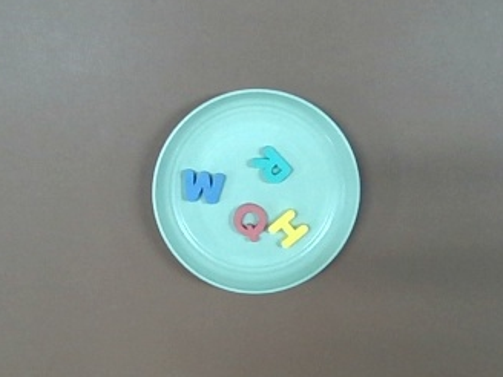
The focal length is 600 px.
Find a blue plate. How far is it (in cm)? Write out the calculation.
Position in the image: (255, 181)
Edges: (165, 237), (348, 145)
Size in the image = sqrt((348 - 165)^2 + (237 - 145)^2) = 205 px
Physical size: about 19.8 cm
Depth = focal length * physical size / size in the image = 600 * 19.8 / 205 = 58.0 cm
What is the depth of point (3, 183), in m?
0.59
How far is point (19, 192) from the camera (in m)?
0.59
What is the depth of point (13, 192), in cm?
59.1
